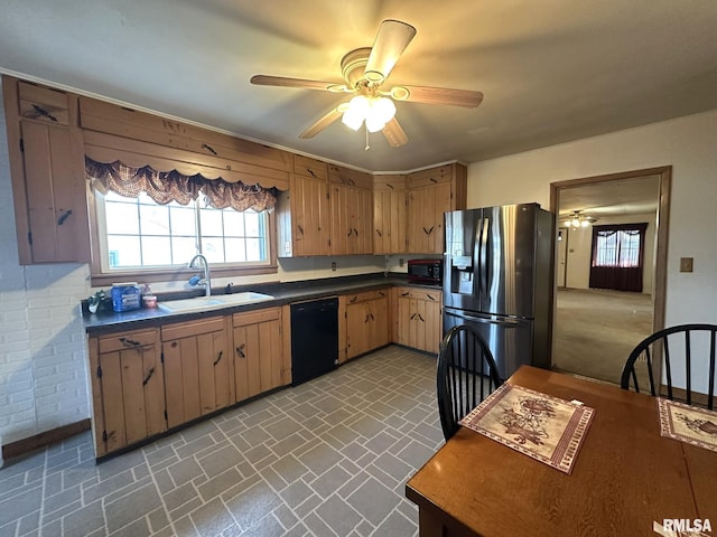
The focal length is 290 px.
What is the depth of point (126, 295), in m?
2.21
